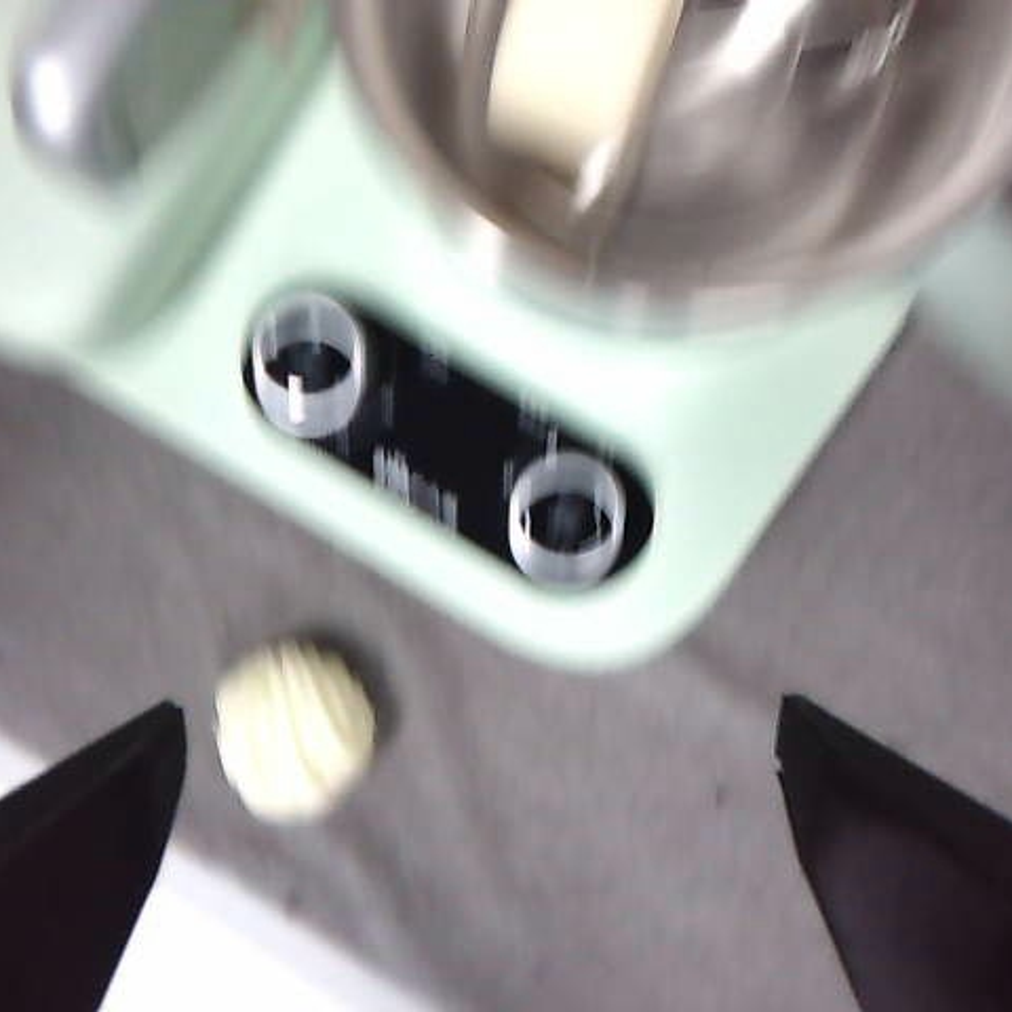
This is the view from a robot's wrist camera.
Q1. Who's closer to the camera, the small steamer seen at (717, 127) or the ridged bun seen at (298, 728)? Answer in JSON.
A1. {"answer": "small steamer"}

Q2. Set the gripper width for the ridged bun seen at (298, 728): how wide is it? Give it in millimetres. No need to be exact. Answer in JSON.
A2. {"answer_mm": 57}

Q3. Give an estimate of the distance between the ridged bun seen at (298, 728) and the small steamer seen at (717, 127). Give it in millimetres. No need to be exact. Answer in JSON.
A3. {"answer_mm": 225}

